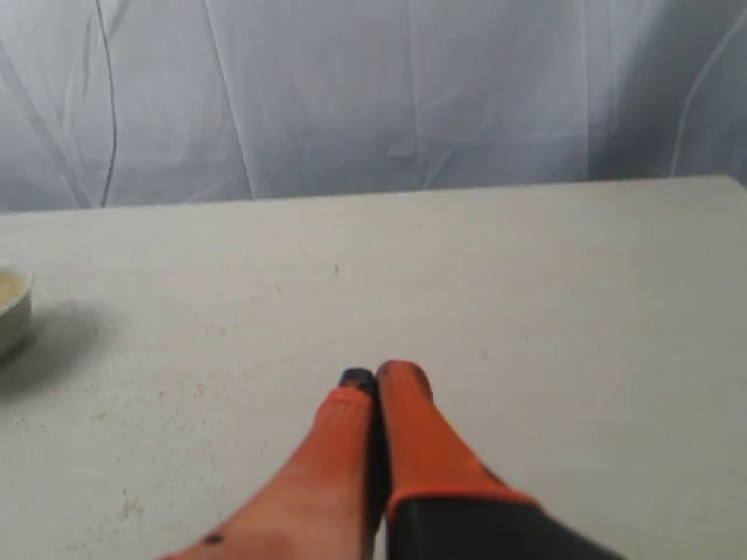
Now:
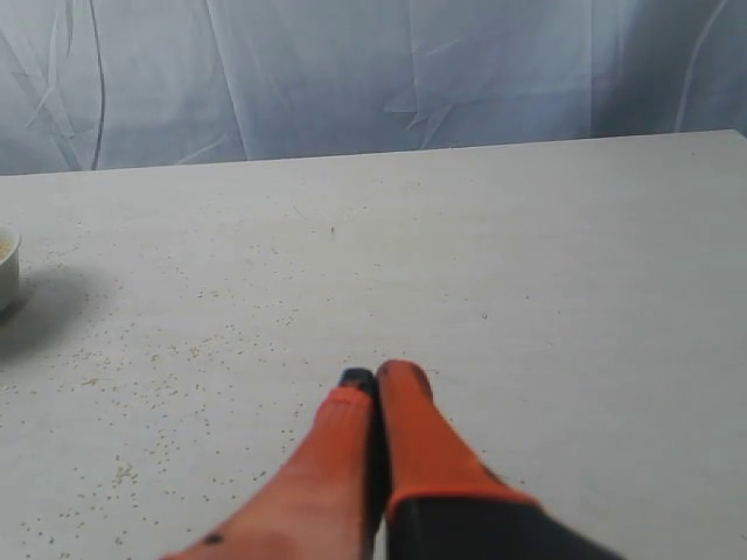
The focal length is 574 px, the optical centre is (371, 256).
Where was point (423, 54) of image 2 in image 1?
[424, 102]
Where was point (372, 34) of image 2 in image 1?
[376, 83]
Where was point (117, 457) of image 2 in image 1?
[124, 491]
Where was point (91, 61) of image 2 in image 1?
[106, 106]
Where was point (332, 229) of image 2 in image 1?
[336, 268]
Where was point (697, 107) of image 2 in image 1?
[690, 154]
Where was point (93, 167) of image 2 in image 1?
[102, 205]
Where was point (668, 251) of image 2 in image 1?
[664, 292]
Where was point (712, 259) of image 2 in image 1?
[708, 300]
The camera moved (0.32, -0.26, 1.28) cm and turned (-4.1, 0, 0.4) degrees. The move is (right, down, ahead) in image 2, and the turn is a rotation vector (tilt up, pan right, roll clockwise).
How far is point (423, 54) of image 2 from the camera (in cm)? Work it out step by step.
Match in image 1: (424, 102)
Lens distortion: small
With the camera's turn undone = (424, 102) rotated by (4.1, 0, -0.4) degrees = (424, 57)
Disparity in y = 57 - 54 = 3 px, too small to triangulate
Depth by eye: about 73.0 cm
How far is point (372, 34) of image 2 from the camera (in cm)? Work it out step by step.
Match in image 1: (376, 83)
Lens distortion: small
With the camera's turn undone = (376, 83) rotated by (4.1, 0, -0.4) degrees = (375, 37)
Disparity in x = 375 - 372 = 3 px, too small to triangulate
Depth by eye: about 72.0 cm
